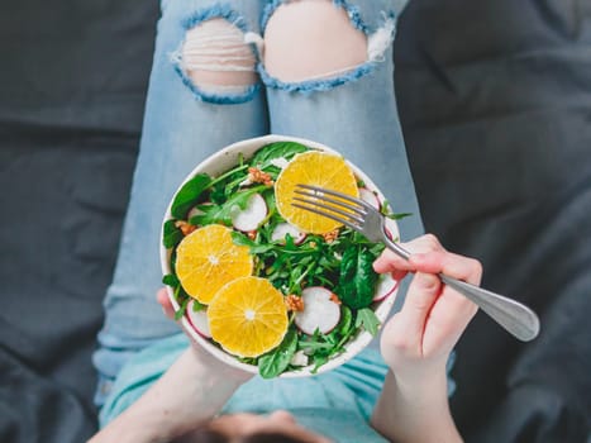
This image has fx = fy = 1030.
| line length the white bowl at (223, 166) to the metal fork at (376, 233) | 134 millimetres |
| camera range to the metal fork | 746 millimetres |
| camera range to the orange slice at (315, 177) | 778 millimetres |
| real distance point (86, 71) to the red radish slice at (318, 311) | 490 millimetres |
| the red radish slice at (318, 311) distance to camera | 791 millimetres |
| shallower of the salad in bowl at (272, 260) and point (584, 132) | The salad in bowl at (272, 260) |
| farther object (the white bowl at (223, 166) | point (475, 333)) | Point (475, 333) |
